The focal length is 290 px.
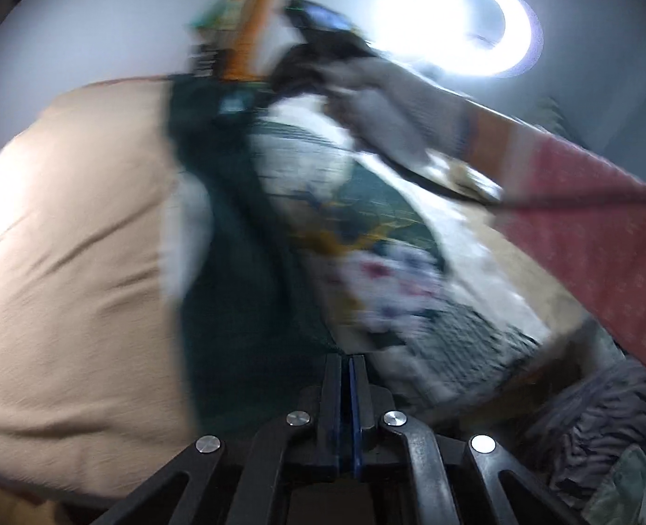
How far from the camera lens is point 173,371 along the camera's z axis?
12.5cm

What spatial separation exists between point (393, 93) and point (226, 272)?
0.576 feet

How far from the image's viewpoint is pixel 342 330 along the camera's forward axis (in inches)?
7.20

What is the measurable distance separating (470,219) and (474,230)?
2.6 cm

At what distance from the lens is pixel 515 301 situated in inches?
11.31

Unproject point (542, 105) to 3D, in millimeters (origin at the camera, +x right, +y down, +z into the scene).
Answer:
(742, -570, 669)

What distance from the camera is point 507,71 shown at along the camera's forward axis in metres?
0.573

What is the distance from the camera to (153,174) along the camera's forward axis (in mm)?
216

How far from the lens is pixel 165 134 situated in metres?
0.263

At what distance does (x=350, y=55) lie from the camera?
0.621 ft

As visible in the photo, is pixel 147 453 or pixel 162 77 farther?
pixel 162 77

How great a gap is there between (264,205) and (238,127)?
14.2cm

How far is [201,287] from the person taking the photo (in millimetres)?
158

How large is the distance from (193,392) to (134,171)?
20.4cm

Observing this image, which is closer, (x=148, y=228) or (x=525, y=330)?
(x=148, y=228)

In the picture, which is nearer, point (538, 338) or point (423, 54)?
point (538, 338)

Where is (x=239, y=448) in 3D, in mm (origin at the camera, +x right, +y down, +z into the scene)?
(-23, 48, 62)

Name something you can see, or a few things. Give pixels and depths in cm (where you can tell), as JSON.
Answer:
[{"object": "grey striped garment", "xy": [592, 424]}, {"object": "ring light", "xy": [462, 22]}, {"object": "small dark green garment", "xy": [237, 259], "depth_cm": 17.9}]
